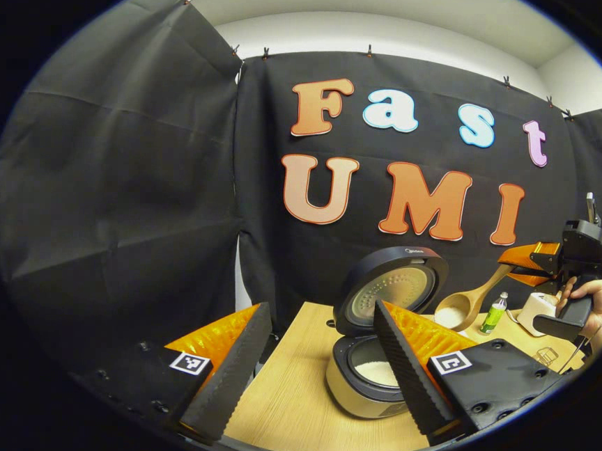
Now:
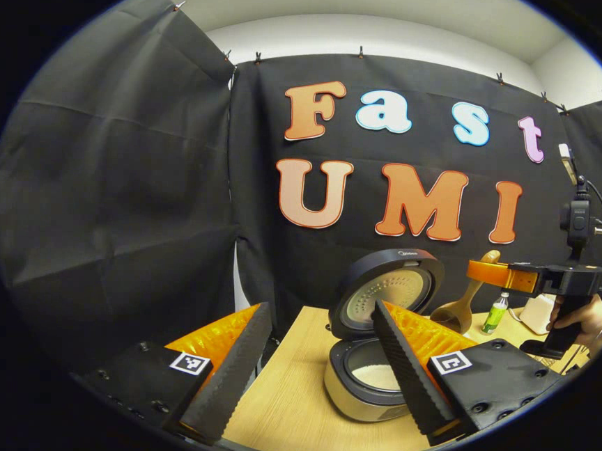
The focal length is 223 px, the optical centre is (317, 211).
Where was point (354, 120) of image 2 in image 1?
[361, 118]
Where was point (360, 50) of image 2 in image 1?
[369, 49]
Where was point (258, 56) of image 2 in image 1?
[266, 51]
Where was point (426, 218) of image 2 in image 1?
[429, 217]
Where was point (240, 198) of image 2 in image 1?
[244, 193]
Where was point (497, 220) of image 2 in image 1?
[498, 221]
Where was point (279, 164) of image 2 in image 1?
[285, 159]
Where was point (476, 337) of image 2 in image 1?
[475, 337]
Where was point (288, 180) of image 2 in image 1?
[293, 175]
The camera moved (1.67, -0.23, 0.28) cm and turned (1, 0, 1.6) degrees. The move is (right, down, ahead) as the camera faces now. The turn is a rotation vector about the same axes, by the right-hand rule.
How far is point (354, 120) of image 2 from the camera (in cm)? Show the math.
In image 1: (361, 118)
Lens distortion: too large to triangulate
Depth by eye ≈ 86.6 cm
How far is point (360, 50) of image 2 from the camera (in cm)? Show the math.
In image 1: (369, 49)
Lens distortion: too large to triangulate
Depth by eye ≈ 84.2 cm
